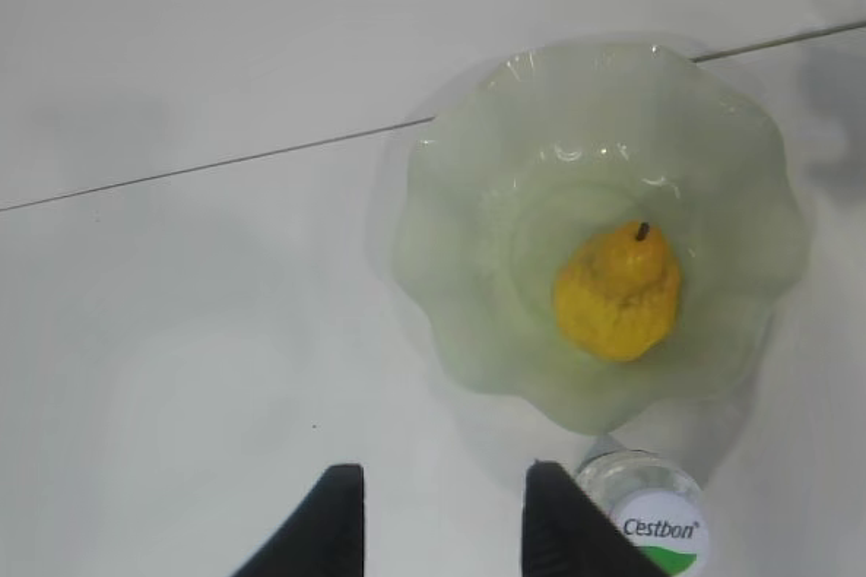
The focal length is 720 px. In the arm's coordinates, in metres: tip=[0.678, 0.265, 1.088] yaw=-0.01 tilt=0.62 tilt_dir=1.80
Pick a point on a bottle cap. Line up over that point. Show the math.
Bottle cap: at (659, 529)
Spot straight below the gripper: (523, 503)
Offset right in the picture ≈ 0.052 m
Offset up in the picture ≈ -0.006 m
Picture right, in the arm's axes = (cos(yaw), sin(yaw)) = (cos(-0.01), sin(-0.01)) = (1.000, -0.010)
Picture up, in the arm's axes = (-sin(yaw), cos(yaw)) = (0.010, 1.000)
Move = offset right × picture right + offset up × picture up = 0.052 × (1.000, -0.010) + (-0.006) × (0.010, 1.000) = (0.052, -0.007) m
New position = tip + move = (0.678, 0.265) + (0.052, -0.007) = (0.730, 0.258) m
Length of the move = √(0.052² + (-0.007)²) = 0.052 m
Lined up already (within 0.02 m)? 0.052 ≥ 0.02, so no
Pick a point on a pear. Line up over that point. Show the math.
Pear: at (618, 292)
Spot straight below the gripper: (523, 503)
Offset right in the picture ≈ 0.053 m
Offset up in the picture ≈ 0.105 m
Picture right, in the arm's axes = (cos(yaw), sin(yaw)) = (cos(-0.01), sin(-0.01)) = (1.000, -0.010)
Picture up, in the arm's axes = (-sin(yaw), cos(yaw)) = (0.010, 1.000)
Move = offset right × picture right + offset up × picture up = 0.053 × (1.000, -0.010) + 0.105 × (0.010, 1.000) = (0.054, 0.104) m
New position = tip + move = (0.678, 0.265) + (0.054, 0.104) = (0.732, 0.369) m
Length of the move = √(0.054² + 0.104²) = 0.117 m
Lined up already (within 0.02 m)? 0.117 ≥ 0.02, so no
